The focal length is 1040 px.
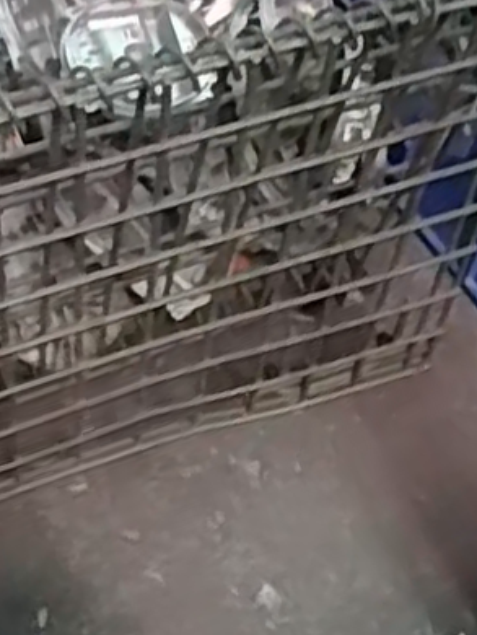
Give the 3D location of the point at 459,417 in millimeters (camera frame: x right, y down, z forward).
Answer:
(205, 93, 998)

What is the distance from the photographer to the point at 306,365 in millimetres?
838

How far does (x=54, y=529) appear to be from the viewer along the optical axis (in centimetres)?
89.2

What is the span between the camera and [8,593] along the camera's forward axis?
863 mm

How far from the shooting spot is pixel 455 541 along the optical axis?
3.104 ft

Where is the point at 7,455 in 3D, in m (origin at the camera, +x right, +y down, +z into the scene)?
(-0.170, 0.101, 0.760)

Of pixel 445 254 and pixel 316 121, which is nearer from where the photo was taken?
pixel 316 121

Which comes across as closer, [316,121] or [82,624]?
[316,121]

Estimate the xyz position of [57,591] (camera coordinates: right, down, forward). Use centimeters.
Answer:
(-15.1, 22.8, 86.9)

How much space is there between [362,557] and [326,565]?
3.4 centimetres

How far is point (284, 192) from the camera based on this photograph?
0.751 meters

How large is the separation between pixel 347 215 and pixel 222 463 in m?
0.267

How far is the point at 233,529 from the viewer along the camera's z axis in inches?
35.81

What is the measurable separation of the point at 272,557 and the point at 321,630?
0.070m

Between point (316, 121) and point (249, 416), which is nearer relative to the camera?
point (316, 121)

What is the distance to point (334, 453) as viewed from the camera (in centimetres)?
96.0

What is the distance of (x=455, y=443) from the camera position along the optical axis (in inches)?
38.85

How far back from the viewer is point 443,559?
934 mm

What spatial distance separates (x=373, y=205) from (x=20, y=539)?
404 mm

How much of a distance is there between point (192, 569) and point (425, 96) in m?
0.438

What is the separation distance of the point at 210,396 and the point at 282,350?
0.067 m
